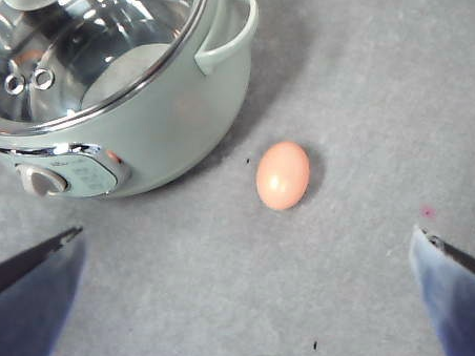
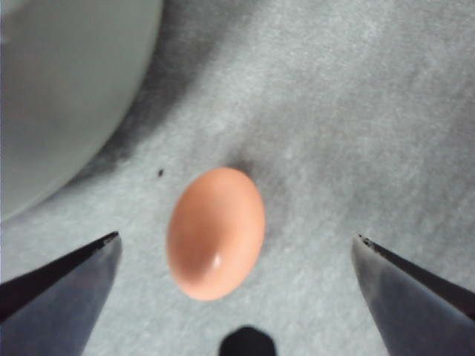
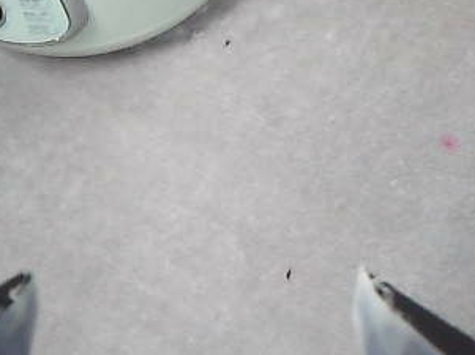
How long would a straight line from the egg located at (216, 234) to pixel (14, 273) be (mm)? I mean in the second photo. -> approx. 129 mm
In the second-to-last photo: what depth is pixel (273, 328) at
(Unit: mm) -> approx. 166 mm
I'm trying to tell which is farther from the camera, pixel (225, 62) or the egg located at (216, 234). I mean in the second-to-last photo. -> pixel (225, 62)
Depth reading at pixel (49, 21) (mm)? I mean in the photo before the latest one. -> approx. 96 mm
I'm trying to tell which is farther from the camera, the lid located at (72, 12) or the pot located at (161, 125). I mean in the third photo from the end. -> the lid
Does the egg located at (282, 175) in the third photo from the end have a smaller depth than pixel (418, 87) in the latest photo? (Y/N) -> Y
